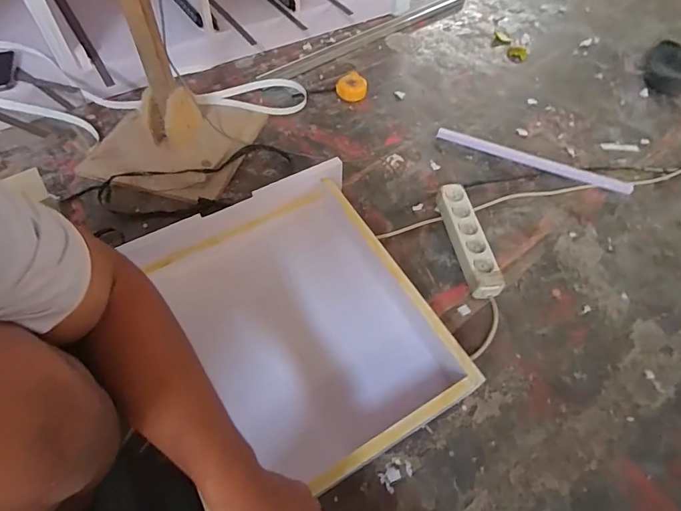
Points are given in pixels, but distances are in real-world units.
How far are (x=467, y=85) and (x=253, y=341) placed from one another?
3.102ft

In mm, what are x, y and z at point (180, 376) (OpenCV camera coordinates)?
(-143, 108, 369)

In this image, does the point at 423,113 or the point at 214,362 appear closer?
the point at 214,362

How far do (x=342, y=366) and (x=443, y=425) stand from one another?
7.16 inches

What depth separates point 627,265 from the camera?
2.762 ft

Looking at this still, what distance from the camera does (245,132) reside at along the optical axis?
1011 millimetres

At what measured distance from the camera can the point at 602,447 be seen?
635 mm

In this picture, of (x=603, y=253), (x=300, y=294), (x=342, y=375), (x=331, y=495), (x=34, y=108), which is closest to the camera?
(x=331, y=495)

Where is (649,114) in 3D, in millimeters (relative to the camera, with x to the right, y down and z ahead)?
(843, -383, 1126)

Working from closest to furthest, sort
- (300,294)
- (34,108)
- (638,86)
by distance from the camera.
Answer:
(300,294) < (34,108) < (638,86)

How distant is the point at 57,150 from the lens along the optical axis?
3.123ft

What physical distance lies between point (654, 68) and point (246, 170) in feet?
4.098

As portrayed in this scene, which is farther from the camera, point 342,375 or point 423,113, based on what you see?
point 423,113

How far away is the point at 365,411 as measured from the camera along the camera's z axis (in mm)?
624

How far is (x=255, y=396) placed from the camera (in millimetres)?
681

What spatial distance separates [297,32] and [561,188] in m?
0.878

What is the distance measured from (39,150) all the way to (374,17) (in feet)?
3.451

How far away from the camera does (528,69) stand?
4.114ft

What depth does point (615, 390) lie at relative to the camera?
0.685 meters

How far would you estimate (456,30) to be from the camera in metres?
1.361

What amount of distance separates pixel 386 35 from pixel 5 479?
1.400 meters

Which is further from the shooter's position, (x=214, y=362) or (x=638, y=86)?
(x=638, y=86)

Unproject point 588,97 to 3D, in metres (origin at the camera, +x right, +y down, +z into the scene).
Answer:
(0.702, -0.447, 1.169)
